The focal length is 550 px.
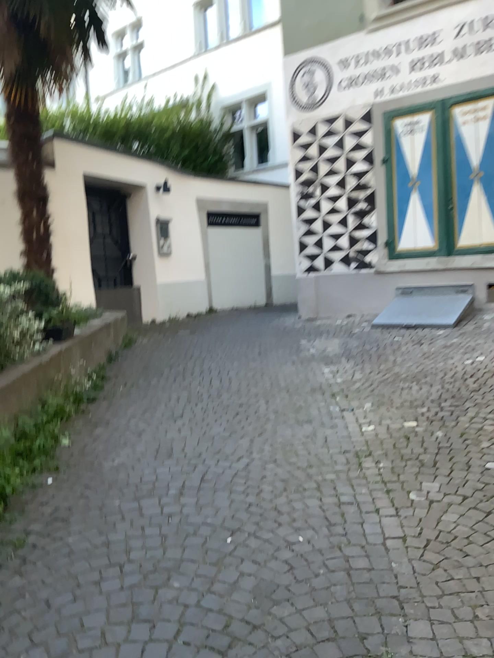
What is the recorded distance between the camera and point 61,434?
335 centimetres

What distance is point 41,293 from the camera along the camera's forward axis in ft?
14.2

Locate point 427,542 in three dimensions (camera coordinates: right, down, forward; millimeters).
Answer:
(723, 881, 2195)

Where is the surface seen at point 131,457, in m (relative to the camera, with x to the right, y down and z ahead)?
(-0.64, 0.76, 3.07)

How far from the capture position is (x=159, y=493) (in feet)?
8.67

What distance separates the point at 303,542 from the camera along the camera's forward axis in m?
2.23

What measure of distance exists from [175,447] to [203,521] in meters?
0.85

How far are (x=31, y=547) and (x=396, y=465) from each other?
1.81 metres

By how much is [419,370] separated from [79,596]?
3439 mm

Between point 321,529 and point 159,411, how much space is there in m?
1.83

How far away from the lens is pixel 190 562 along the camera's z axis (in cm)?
210

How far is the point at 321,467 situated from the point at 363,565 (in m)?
0.88

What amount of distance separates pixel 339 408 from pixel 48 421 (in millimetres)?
1948

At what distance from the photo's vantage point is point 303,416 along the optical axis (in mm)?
3775

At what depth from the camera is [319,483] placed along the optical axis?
9.02 ft

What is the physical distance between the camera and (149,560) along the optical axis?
6.97 ft

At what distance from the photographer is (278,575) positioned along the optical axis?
202 centimetres

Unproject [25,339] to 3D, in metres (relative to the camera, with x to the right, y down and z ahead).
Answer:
(-1.54, 0.12, 3.84)
